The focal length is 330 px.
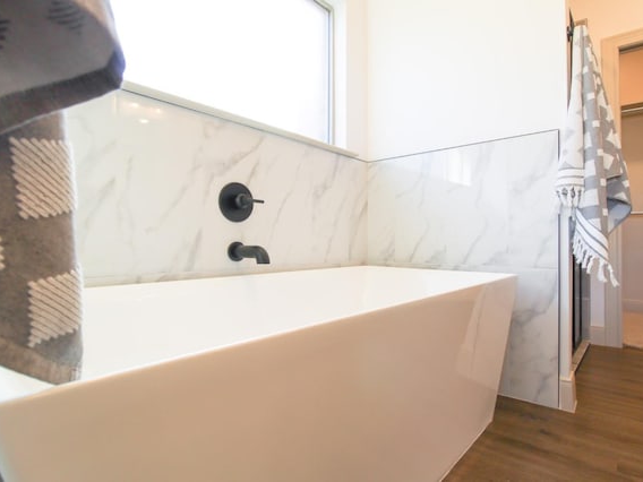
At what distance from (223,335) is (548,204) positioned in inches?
58.1

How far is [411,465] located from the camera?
0.86m

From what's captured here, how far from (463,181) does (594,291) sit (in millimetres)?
1544

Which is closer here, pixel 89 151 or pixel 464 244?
pixel 89 151

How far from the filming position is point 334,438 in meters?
0.60

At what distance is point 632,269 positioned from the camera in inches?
131

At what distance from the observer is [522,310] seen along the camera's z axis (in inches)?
61.2

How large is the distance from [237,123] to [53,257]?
4.14 feet

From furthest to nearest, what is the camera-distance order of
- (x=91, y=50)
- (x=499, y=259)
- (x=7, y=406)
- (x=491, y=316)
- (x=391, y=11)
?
(x=391, y=11), (x=499, y=259), (x=491, y=316), (x=7, y=406), (x=91, y=50)

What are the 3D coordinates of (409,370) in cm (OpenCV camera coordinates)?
(20, 30, 76)

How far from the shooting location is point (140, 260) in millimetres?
1140

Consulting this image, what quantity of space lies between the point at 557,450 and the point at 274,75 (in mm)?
2028

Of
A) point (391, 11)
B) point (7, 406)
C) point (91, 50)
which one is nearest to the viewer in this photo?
point (91, 50)

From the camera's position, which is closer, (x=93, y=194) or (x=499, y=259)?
(x=93, y=194)

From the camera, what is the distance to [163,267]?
3.91 ft

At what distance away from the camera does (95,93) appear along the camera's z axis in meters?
0.25

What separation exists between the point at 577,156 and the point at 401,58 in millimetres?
1138

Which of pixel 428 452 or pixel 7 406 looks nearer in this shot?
pixel 7 406

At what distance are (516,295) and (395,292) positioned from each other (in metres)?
0.58

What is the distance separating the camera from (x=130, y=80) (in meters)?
1.12

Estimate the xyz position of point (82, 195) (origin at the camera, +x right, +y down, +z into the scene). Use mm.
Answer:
(-726, -139, 1014)

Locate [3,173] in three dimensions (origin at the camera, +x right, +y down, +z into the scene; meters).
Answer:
(-0.22, -0.05, 0.24)

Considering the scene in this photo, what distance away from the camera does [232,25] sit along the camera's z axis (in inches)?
61.7
